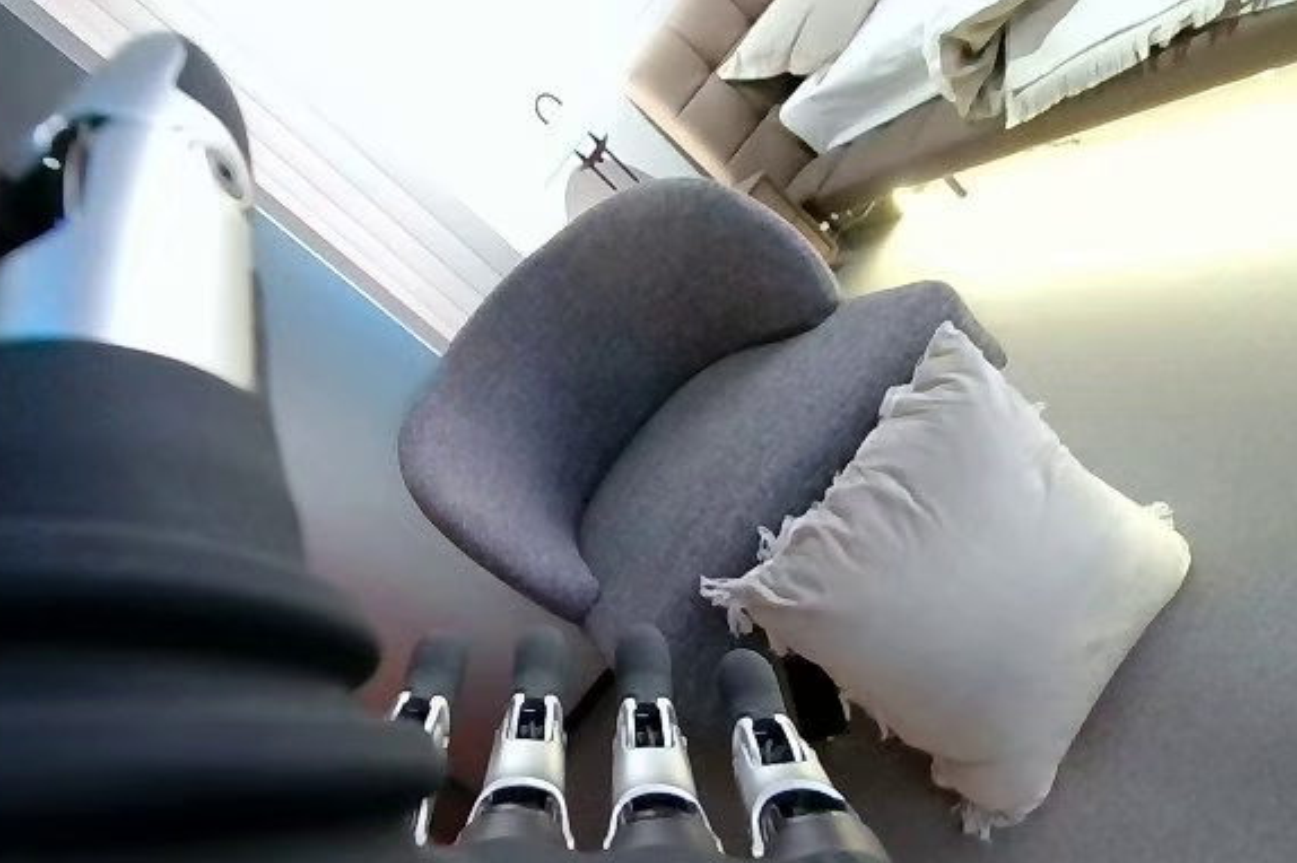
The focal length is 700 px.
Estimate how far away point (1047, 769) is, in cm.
75.1
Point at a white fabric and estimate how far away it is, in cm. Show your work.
Position in the image: (970, 581)
Endpoints: (861, 704), (1071, 459)
Size in pixels = sqrt((1071 - 861)^2 + (704 - 459)^2) = 323 px
Real size ≈ 34.6 cm
Distance from the camera = focal length * real size / size in pixels = 700 * 34.6 / 323 = 75.0 cm
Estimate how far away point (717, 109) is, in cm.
237.8
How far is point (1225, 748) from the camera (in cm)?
69.7
